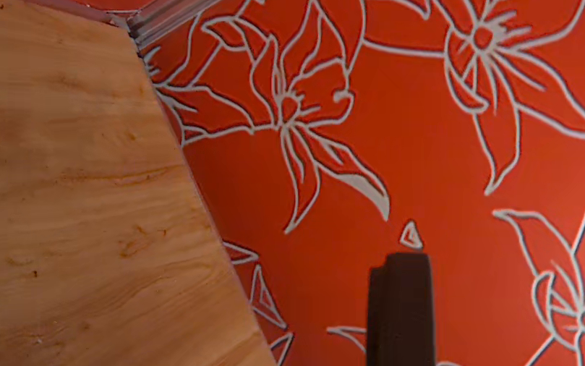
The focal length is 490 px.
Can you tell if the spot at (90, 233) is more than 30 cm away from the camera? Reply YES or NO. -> YES
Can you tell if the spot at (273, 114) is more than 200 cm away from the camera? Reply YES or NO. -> NO
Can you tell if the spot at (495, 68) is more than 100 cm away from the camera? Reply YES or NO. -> NO
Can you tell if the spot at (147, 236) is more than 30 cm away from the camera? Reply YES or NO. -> YES
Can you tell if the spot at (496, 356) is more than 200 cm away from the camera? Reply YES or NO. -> NO
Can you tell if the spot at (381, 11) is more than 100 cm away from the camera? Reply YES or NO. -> NO
